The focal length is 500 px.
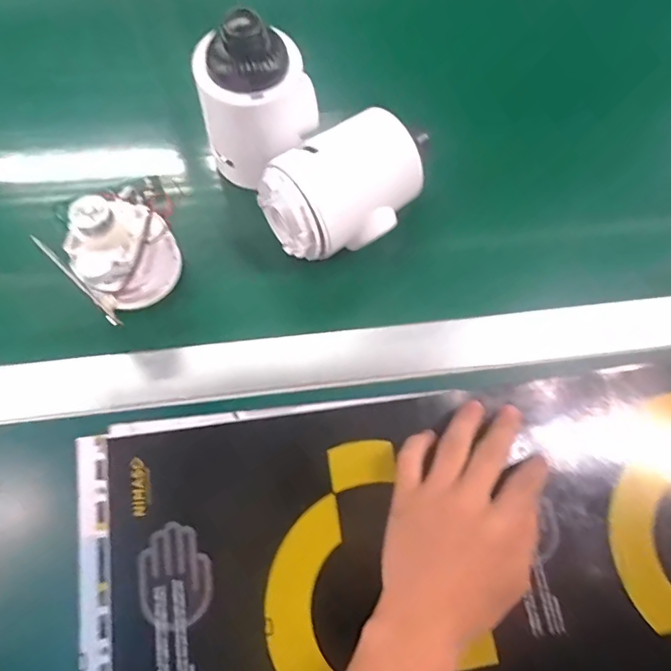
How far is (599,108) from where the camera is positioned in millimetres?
765

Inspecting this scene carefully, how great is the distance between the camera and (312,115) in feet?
1.254

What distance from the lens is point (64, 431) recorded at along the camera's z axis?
90.6 cm

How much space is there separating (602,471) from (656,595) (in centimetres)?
8.0

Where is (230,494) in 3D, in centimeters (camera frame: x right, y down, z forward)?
(-11.8, 17.9, 55.8)

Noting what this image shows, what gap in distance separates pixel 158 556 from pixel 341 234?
24.5 cm

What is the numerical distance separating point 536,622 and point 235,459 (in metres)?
0.347

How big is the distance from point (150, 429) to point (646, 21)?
0.732m

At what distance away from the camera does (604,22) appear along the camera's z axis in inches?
25.83

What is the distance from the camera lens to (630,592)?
32.4 cm

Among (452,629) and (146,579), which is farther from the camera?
(146,579)

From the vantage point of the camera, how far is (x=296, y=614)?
0.313 meters

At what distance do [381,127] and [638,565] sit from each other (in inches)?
13.62

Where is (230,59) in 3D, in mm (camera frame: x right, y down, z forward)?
(-69, -182, 328)

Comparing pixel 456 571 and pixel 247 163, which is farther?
pixel 247 163

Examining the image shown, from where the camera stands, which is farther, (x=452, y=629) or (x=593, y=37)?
(x=593, y=37)

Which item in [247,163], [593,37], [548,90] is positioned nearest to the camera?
[247,163]

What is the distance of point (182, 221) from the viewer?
408 mm

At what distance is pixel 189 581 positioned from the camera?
12.35 inches

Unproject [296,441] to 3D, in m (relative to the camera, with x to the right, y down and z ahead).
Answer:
(-0.046, 0.124, 0.584)

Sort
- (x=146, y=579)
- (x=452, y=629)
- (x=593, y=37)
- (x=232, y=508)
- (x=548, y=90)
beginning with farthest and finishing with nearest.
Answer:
(x=548, y=90)
(x=593, y=37)
(x=232, y=508)
(x=146, y=579)
(x=452, y=629)

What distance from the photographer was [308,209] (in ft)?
1.097

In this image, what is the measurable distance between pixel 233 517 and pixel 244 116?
1.367 ft
